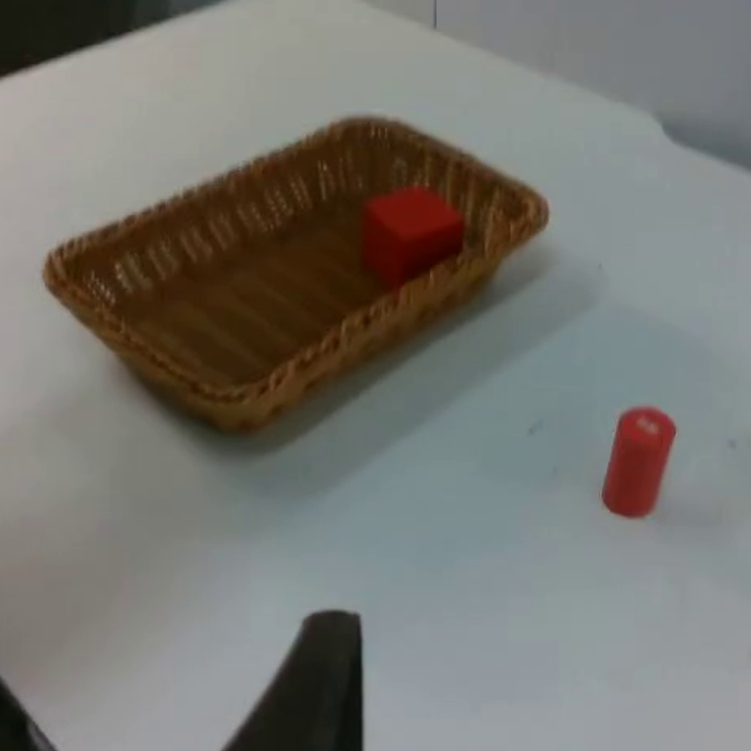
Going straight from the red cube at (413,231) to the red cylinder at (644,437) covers 0.211 m.
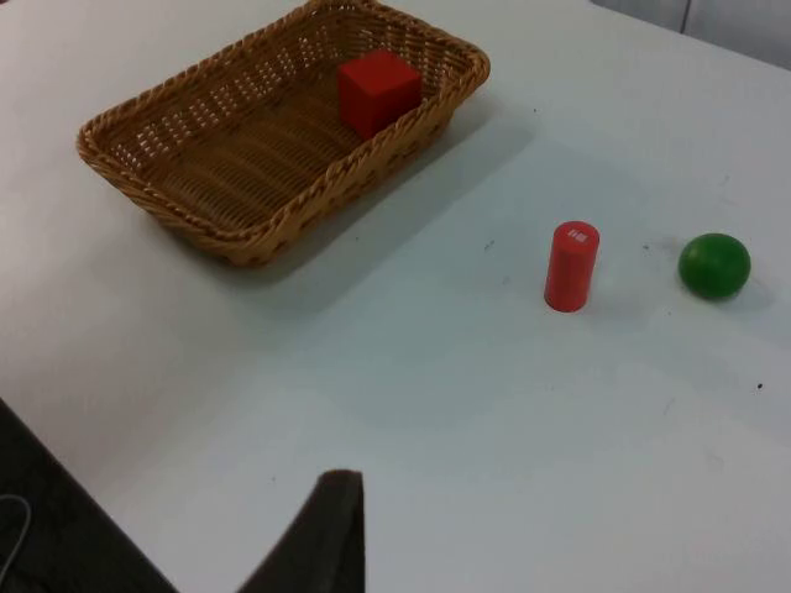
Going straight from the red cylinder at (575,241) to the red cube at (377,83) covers 0.217 m.
